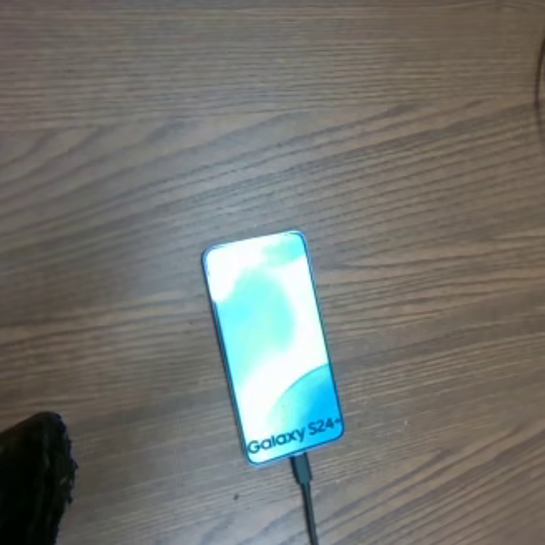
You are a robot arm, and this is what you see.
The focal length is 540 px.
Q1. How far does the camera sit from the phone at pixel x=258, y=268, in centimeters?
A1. I'd estimate 38.9 cm.

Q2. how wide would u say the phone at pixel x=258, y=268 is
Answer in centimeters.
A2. About 7.2 cm, judging by the image.

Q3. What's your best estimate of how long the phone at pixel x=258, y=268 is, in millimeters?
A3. 157 mm end to end.

